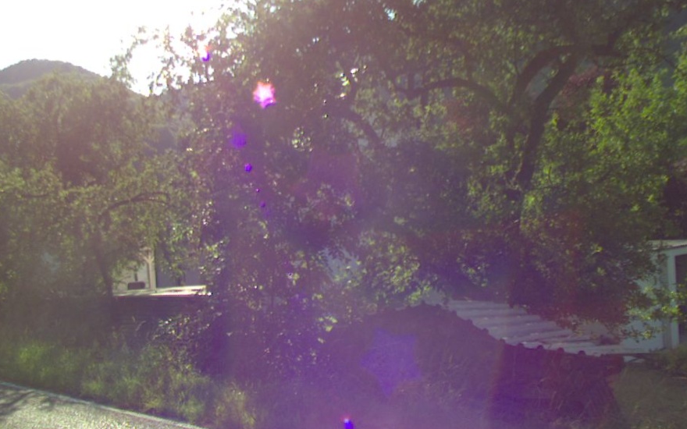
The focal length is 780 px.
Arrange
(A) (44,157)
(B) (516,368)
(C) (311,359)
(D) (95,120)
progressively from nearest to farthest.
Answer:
(B) (516,368) < (C) (311,359) < (D) (95,120) < (A) (44,157)

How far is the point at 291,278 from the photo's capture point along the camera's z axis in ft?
31.1

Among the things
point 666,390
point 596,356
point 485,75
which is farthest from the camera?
point 666,390

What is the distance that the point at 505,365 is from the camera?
818cm

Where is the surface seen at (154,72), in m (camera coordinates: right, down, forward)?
(-2.68, -1.96, 10.88)

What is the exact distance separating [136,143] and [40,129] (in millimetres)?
2804

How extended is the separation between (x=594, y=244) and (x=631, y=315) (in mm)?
1149

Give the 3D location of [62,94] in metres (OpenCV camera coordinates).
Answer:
(-7.40, -3.06, 19.95)

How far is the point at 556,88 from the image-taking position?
11.7 m

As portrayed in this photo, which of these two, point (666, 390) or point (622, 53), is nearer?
point (622, 53)

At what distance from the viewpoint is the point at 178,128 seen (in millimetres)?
10916

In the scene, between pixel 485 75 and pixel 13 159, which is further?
pixel 13 159

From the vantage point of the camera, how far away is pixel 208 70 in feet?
37.6

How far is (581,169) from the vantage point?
11.2 metres

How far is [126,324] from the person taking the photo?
1174cm

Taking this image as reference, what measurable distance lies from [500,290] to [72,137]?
13752mm

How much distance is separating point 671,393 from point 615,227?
13.3 ft

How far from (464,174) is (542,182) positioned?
5.28m

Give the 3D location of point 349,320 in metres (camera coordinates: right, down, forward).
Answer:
(0.06, 1.29, 9.78)

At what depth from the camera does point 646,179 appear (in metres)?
11.3

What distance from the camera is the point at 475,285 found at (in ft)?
37.1

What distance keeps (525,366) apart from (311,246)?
8.93 ft
